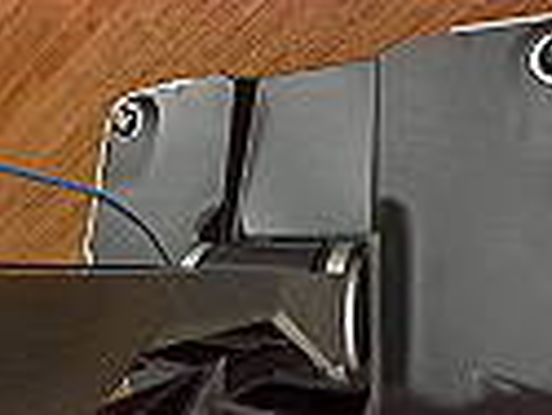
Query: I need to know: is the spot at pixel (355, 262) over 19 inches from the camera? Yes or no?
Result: no
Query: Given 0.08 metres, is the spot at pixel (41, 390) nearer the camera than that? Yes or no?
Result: no
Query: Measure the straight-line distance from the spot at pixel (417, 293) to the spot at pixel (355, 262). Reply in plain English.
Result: Measured point to point, the spot at pixel (417, 293) and the spot at pixel (355, 262) are 95 millimetres apart.
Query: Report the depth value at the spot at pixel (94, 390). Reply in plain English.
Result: From the viewpoint of this photo, the spot at pixel (94, 390) is 160 millimetres away.
